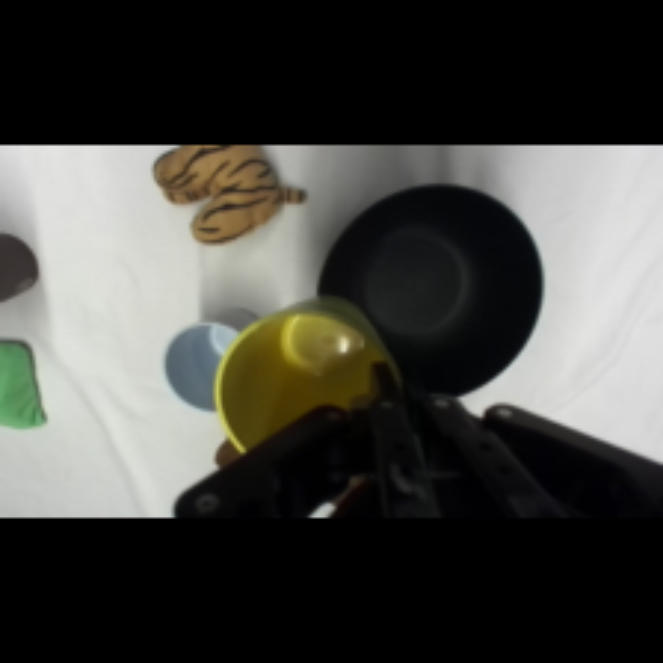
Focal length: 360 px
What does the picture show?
A dark gripper is at a yellow cup beside a black bowl, with a blue-grey cup, a striped soft item and a few other things on a white cloth.
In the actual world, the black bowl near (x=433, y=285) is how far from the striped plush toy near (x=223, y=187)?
Approximately 7.8in
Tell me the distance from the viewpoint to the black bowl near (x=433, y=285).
Approximately 13.2in
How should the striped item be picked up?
Pinch it gently around its middle, since it looks soft.
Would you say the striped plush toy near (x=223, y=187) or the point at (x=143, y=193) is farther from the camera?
The point at (x=143, y=193)
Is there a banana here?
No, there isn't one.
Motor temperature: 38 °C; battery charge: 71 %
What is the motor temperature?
The motor temperature is 38 °C.
